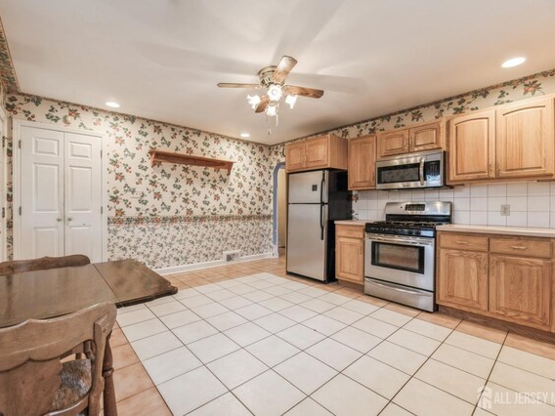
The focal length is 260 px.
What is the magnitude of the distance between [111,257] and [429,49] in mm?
4454

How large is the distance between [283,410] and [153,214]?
3453mm

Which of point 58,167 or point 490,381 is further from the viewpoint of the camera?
point 58,167

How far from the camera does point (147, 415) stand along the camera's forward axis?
1436mm

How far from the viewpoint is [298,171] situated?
4329 millimetres

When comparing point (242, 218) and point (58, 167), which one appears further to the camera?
point (242, 218)

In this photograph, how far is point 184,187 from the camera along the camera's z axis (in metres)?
4.44

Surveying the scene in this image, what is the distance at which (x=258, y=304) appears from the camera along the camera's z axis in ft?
9.99

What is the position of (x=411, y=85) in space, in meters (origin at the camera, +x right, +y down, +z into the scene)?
(1.48, -1.36, 2.98)

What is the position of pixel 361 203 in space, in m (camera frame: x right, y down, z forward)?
(1.30, -0.07, 4.19)

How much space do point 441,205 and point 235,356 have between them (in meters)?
2.91

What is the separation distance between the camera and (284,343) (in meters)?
2.21

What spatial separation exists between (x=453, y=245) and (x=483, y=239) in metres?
0.25

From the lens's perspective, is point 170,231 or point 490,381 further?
point 170,231

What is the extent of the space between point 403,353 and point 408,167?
7.10ft

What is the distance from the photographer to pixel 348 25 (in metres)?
1.99

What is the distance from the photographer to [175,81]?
2.81m

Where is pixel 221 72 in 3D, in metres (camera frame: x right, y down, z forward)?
(-0.57, -1.37, 2.64)

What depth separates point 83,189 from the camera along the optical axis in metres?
3.51

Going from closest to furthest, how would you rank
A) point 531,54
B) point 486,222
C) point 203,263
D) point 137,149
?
1. point 531,54
2. point 486,222
3. point 137,149
4. point 203,263

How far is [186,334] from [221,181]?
10.2 ft

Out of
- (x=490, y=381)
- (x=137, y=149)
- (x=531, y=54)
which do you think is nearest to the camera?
(x=490, y=381)

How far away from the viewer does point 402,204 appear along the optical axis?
3.65 m
